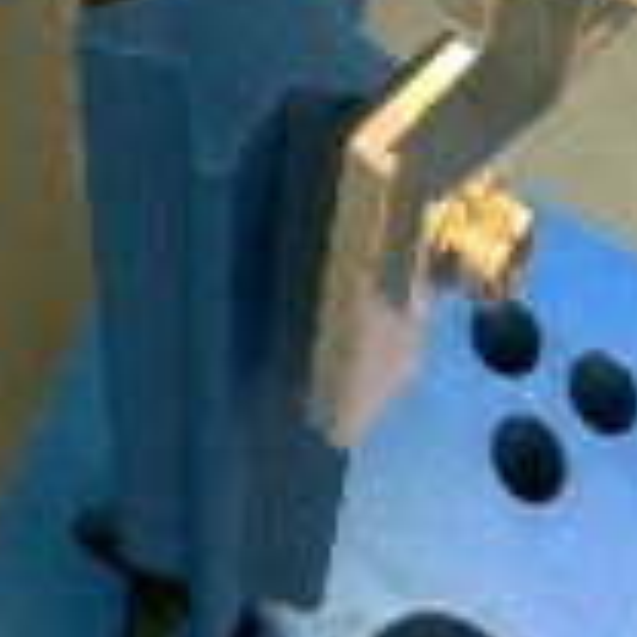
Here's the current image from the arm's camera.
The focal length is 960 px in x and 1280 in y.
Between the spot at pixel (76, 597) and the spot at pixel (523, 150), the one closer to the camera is the spot at pixel (76, 597).
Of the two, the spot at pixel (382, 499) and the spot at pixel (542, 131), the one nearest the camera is the spot at pixel (382, 499).
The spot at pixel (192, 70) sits 0.126 m from the camera.
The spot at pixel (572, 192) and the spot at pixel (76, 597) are 0.215 m apart.
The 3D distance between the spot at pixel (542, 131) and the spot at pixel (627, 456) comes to 0.134 m.
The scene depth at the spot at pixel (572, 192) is 0.350 m.
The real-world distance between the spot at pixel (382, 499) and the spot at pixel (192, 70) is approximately 0.122 m.
